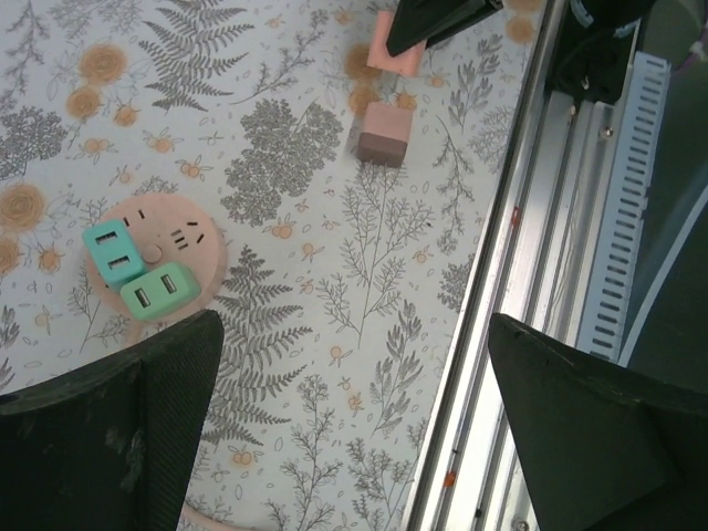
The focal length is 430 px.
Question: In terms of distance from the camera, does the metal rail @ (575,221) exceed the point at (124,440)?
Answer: yes

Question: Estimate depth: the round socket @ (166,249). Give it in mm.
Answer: 331

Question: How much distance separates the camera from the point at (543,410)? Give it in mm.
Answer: 103

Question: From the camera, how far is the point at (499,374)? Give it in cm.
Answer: 13.6

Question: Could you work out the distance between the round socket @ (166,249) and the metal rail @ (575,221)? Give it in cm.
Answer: 34.9

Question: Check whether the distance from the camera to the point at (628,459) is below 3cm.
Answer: no

